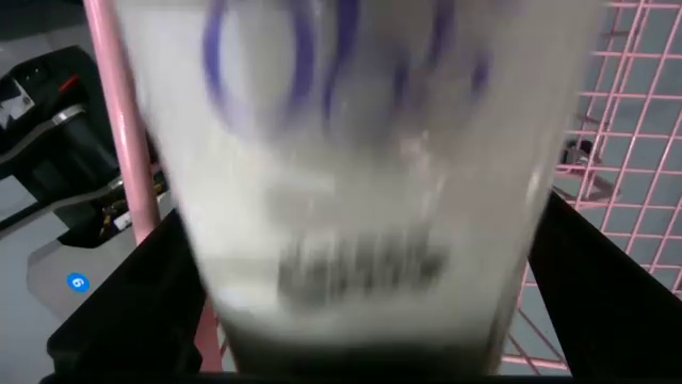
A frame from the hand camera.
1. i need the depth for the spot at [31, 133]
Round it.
64 cm
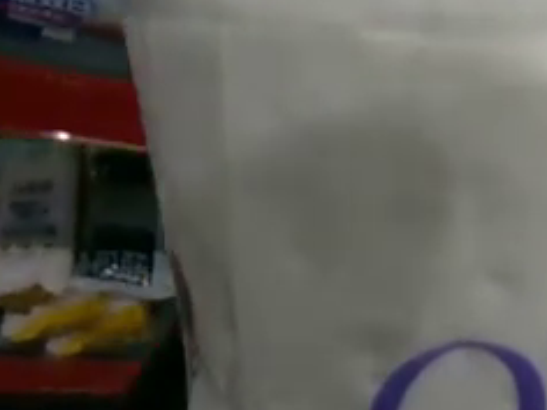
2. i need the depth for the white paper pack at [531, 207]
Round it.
5 cm
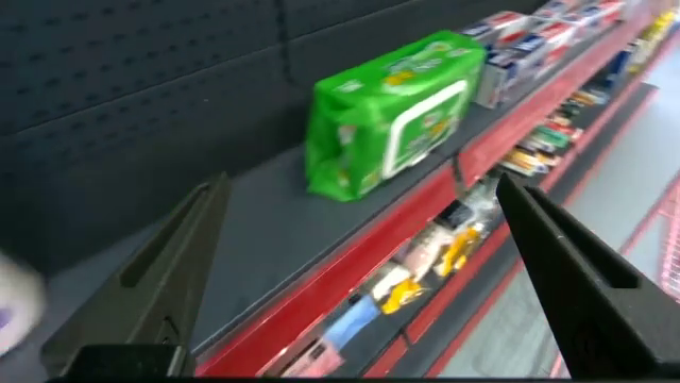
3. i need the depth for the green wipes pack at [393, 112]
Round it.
28 cm
